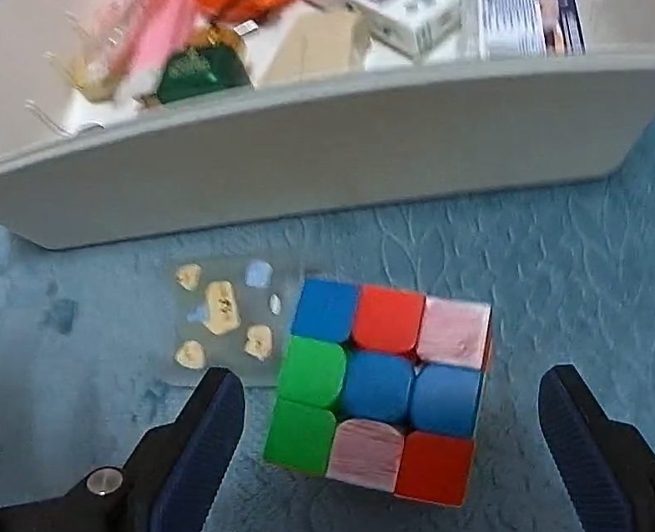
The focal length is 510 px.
The point at [332, 396] or the point at [78, 260]: which one is farther away from the camera?
=> point at [78, 260]
Is the point at [259, 34] nearer to the camera than the point at [645, 63], or the other way round?
=> point at [645, 63]
Length of the straight line joining the point at [133, 56] and the point at [645, 63] (centimeters)? Digits only.
=> 24.5
What's the distance to the point at [544, 221] from the camera position (centimeters)? Digits only.
=> 19.0
Give me the depth of the point at [7, 144]. Measure in centimeters. Digits only.
=> 22.9
From where this photo was taken, how far away is the point at [133, 56] (centimeters)? Digits only.
=> 25.1
